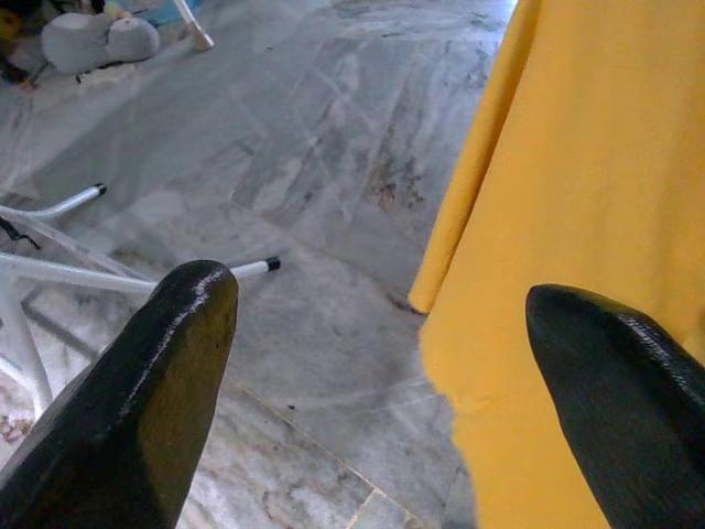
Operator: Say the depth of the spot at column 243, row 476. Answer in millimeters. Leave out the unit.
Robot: 709
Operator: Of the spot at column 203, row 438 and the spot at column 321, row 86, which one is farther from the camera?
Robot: spot at column 321, row 86
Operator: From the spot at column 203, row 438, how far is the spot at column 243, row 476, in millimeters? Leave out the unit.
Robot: 714
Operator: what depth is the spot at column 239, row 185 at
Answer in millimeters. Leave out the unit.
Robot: 1086
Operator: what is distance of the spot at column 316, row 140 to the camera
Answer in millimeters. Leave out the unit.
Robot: 1152
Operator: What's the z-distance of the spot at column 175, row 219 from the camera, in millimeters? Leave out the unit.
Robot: 1041
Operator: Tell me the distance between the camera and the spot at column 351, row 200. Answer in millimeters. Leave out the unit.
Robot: 1020
